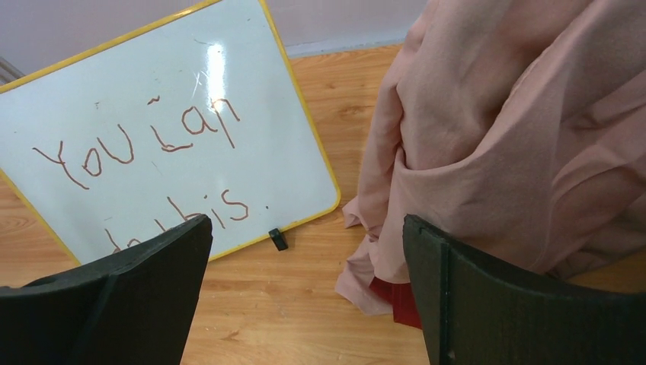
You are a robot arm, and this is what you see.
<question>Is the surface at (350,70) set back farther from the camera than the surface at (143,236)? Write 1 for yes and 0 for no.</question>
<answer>1</answer>
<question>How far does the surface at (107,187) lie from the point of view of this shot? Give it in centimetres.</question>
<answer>Approx. 38.4 cm.</answer>
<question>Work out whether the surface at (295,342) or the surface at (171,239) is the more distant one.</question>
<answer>The surface at (295,342).</answer>
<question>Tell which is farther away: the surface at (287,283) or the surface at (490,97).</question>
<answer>The surface at (287,283).</answer>
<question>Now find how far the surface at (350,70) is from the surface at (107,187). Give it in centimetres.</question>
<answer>Approx. 42.7 cm.</answer>
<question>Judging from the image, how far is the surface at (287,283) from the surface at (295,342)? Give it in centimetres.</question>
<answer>Approx. 7.1 cm.</answer>
